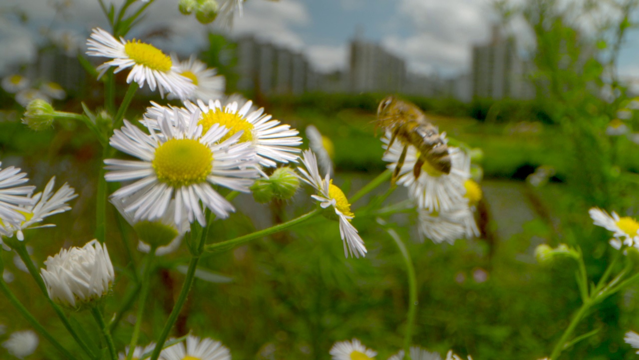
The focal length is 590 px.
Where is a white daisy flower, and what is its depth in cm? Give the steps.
Location: (248, 124)
Opposite edges: (153, 104), (299, 150)
Apparent size = sqrt((299 - 153)^2 + (150 - 104)^2) = 153 px
Real size ≈ 1.8 cm
Distance from the camera = focal length * real size / apparent size = 590 * 1.8 / 153 = 6.9 cm
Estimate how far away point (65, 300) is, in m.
0.058
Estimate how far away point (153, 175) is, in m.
0.059
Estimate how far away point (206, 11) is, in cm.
8.2
